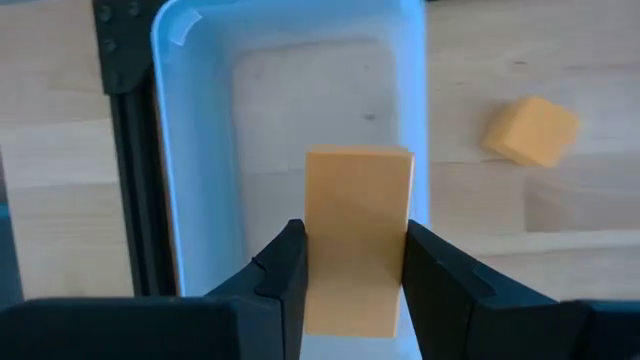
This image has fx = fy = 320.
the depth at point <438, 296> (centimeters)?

7.3 centimeters

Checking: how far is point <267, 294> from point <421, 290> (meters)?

0.041 meters

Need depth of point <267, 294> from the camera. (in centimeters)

6.2 centimeters

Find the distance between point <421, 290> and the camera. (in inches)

3.2 inches

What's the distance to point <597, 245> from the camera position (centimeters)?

19.5 centimeters

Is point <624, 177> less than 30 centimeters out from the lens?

Yes

